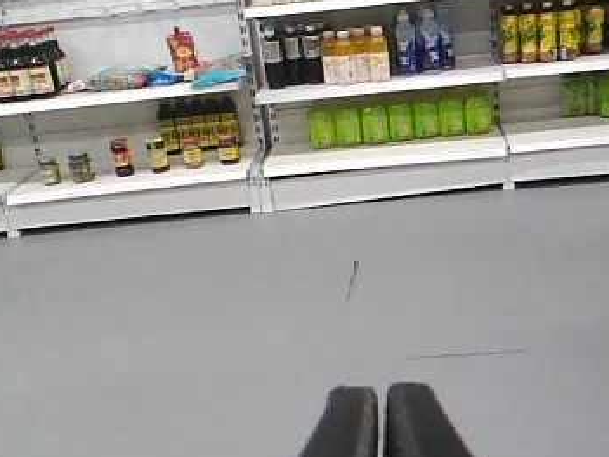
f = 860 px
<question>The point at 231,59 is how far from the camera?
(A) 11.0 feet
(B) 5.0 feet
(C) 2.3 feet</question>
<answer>(A)</answer>
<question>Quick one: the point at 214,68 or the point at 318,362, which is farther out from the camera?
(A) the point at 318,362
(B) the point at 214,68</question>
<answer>(B)</answer>
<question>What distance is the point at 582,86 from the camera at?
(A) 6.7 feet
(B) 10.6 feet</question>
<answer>(B)</answer>
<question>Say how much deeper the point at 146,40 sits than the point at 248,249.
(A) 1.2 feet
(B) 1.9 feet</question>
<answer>(B)</answer>
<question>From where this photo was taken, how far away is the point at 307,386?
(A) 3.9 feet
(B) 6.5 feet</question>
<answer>(B)</answer>
